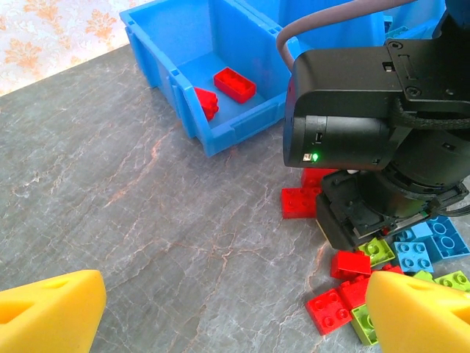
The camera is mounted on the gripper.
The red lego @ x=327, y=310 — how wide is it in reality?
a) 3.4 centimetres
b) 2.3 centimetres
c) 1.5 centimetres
a)
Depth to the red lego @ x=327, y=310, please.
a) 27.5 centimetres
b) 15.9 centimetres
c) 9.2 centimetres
a)
